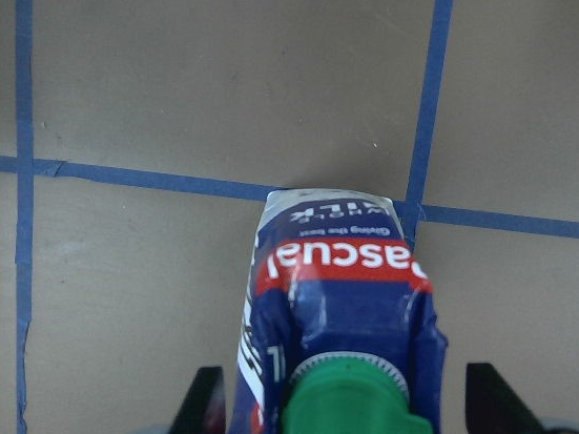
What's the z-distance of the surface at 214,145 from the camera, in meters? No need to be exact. About 0.29 meters from the camera.
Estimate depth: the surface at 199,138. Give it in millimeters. Looks like 291 millimeters.
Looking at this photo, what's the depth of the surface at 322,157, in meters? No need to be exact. Looks like 0.29 meters.
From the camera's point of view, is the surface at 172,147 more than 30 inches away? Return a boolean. false
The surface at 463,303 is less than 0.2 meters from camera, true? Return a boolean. false
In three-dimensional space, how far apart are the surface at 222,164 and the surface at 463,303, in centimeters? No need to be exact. Looks like 17 centimeters.
